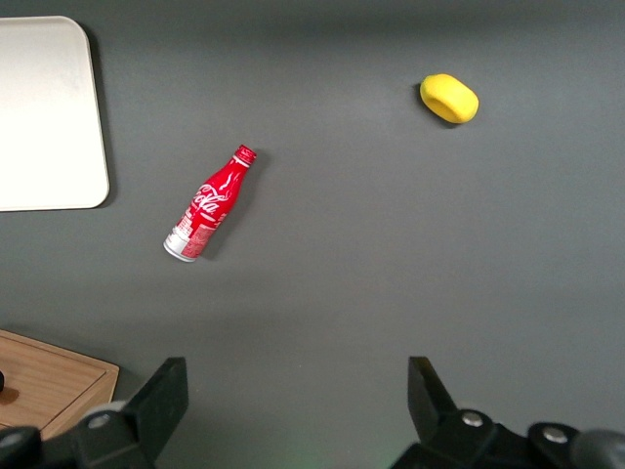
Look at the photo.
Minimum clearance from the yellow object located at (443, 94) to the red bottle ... 10 in
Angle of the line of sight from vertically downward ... 10°
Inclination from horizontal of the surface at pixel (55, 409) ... 74°
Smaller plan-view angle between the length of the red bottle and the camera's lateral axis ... 54°
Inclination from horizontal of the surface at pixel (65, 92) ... 0°
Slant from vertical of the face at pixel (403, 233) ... 90°
